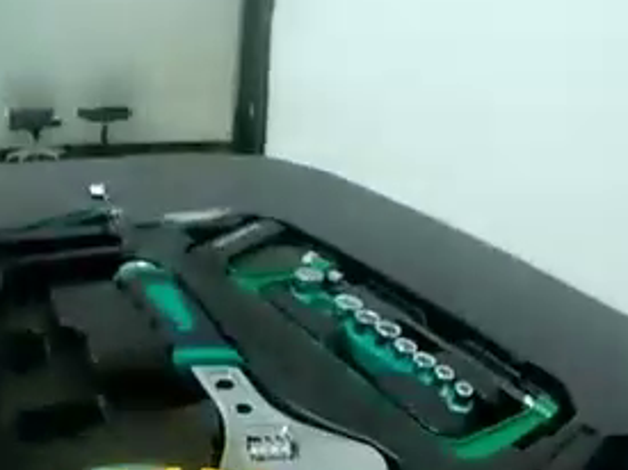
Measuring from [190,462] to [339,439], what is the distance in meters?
0.050

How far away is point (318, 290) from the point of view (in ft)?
0.873

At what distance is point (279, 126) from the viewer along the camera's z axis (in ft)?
2.830

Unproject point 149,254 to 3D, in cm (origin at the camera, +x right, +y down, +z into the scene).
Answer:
(-9.6, 1.1, 27.4)

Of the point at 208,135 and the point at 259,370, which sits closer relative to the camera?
the point at 259,370

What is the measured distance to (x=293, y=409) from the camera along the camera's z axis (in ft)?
0.537

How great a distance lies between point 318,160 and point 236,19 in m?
0.330

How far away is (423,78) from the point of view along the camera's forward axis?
59.0 centimetres

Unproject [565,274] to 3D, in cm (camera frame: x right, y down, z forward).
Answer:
(26.8, 3.8, 46.0)

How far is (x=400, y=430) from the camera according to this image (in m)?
0.162

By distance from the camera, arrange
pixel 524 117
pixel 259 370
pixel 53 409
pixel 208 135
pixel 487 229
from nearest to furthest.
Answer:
1. pixel 53 409
2. pixel 259 370
3. pixel 524 117
4. pixel 487 229
5. pixel 208 135

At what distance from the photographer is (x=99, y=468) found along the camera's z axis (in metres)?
0.116

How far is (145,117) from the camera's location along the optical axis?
2.671 ft

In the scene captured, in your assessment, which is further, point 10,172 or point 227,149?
point 227,149

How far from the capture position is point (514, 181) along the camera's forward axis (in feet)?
1.652

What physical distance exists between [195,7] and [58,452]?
84.1 centimetres

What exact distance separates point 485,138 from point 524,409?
0.403 m

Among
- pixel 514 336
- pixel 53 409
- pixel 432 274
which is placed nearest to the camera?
pixel 53 409

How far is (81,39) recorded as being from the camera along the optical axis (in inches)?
27.48

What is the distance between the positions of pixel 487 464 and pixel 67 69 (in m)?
0.809

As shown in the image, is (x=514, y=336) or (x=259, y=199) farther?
(x=259, y=199)

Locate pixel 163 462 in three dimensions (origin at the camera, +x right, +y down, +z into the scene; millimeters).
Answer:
(-42, 67, 126)

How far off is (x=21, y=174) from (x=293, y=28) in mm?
510
